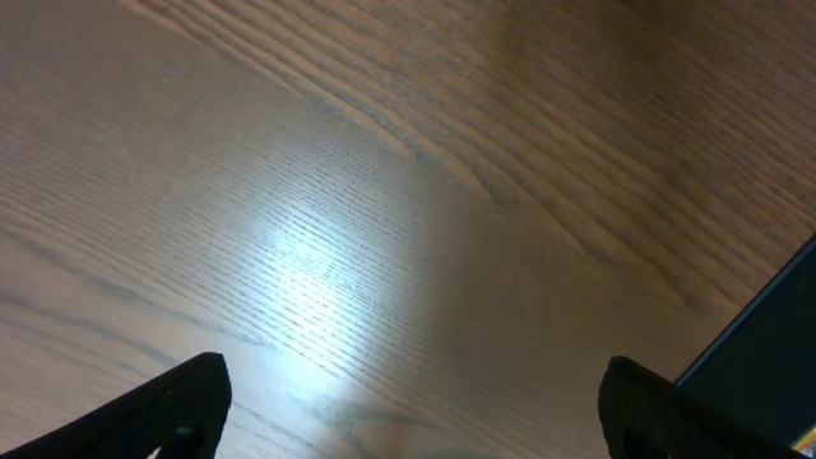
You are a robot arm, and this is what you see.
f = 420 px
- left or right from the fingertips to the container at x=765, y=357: right
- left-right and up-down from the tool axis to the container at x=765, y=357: 23.4 centimetres to the right, 12.2 centimetres down
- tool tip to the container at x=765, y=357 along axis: 13.5 centimetres
